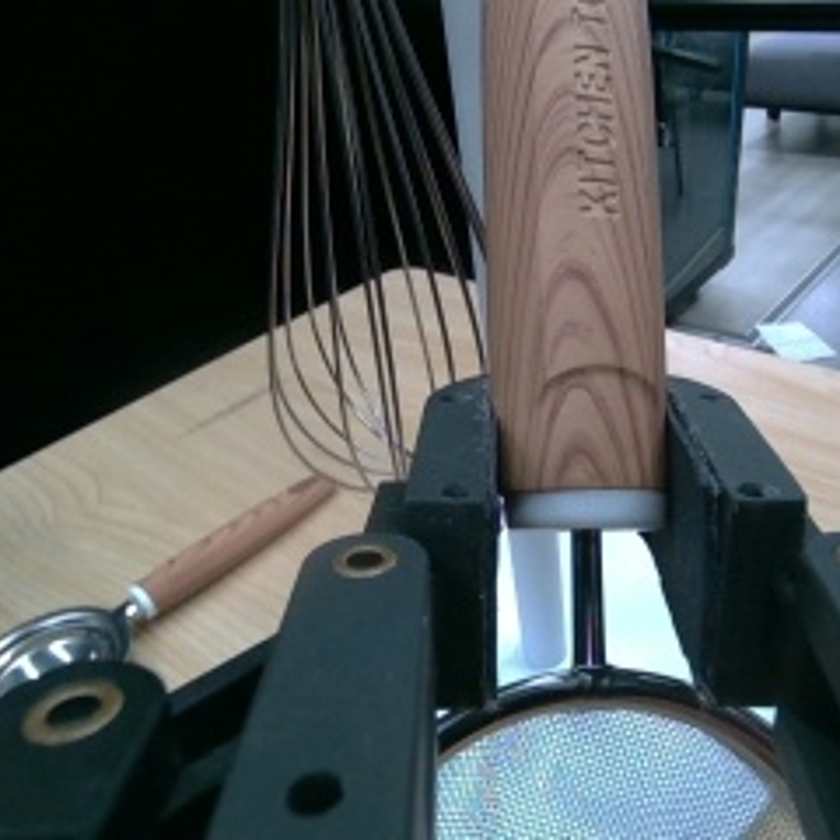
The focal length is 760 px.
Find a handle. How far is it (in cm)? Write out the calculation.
Pixel: (572, 264)
Opposite edges: (486, 265), (658, 263)
Span in the image = sqrt((658 - 486)^2 + (265 - 263)^2) = 172 px
Actual span ≈ 2.2 cm
Distance from the camera = focal length * actual span / span in the image = 760 * 2.2 / 172 = 9.7 cm
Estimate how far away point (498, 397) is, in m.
0.10
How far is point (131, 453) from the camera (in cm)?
49.4
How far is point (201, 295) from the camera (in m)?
1.26
